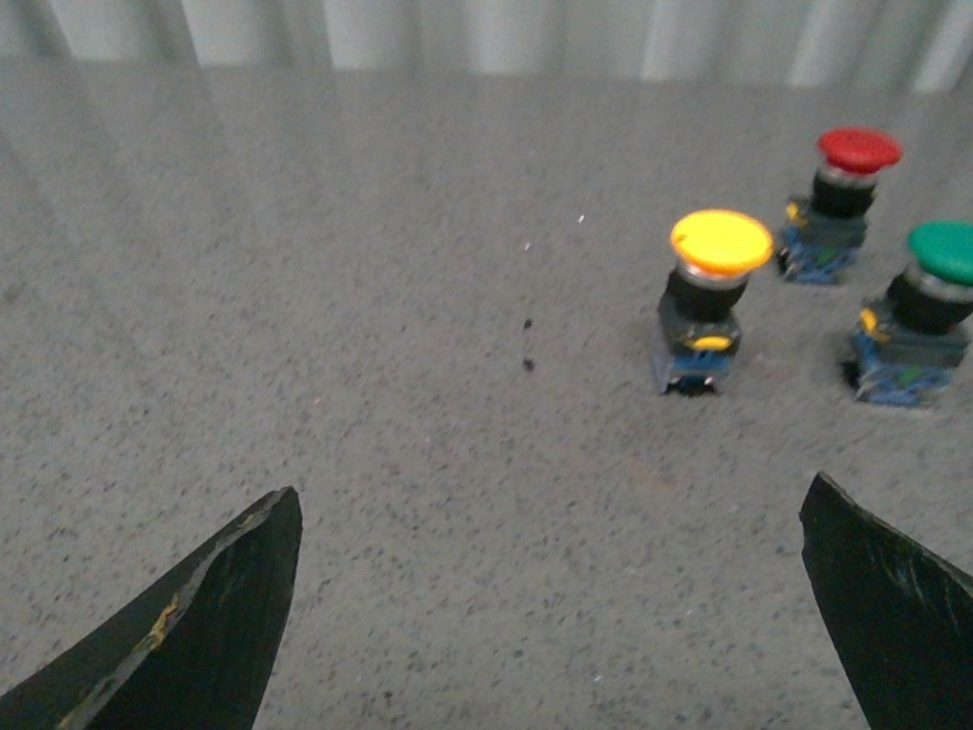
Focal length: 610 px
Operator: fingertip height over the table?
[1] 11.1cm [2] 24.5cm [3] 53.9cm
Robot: 1
